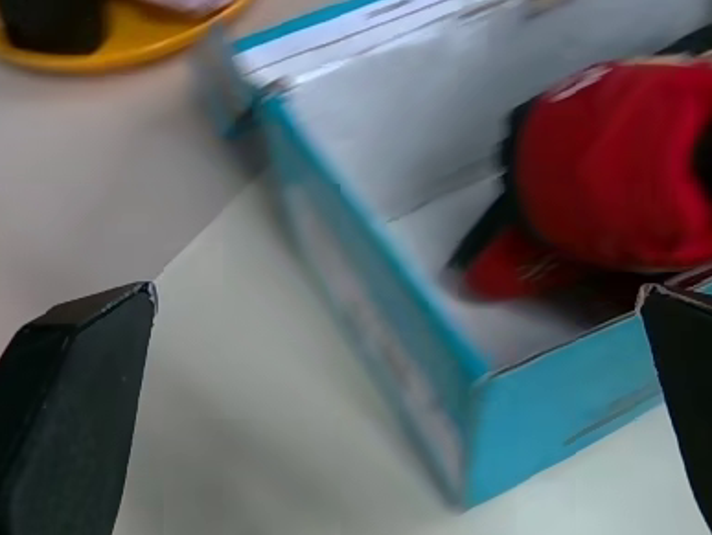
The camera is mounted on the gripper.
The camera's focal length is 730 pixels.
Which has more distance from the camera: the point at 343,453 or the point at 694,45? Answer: The point at 694,45
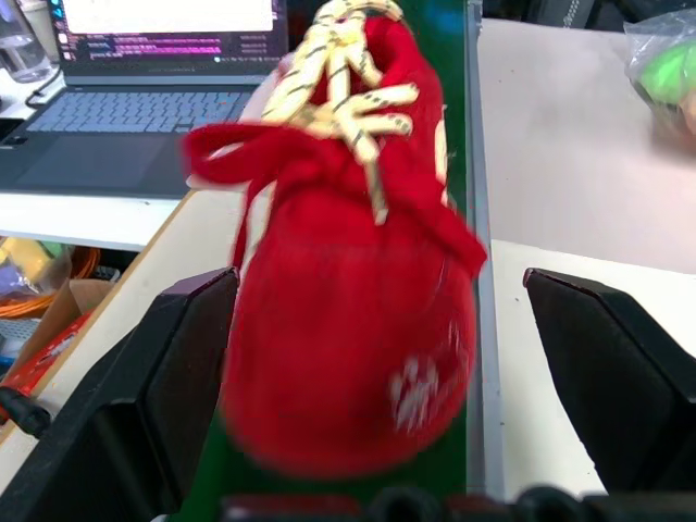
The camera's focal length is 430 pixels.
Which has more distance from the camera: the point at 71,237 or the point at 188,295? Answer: The point at 71,237
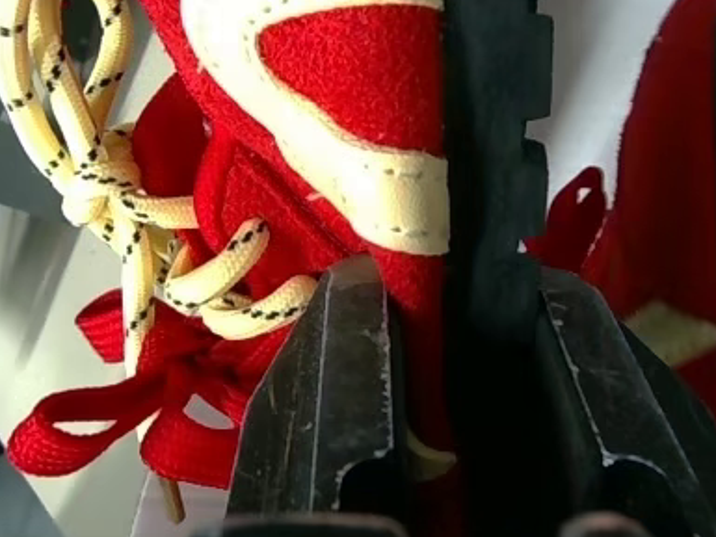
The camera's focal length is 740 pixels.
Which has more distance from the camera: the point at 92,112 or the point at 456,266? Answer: The point at 92,112
